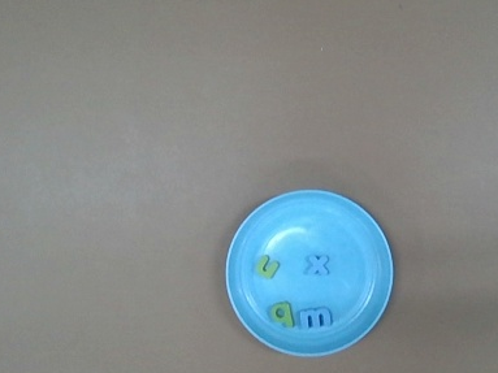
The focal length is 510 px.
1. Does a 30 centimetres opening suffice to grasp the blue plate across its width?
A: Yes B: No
A
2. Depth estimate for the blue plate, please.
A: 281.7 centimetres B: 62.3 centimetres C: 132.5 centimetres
B
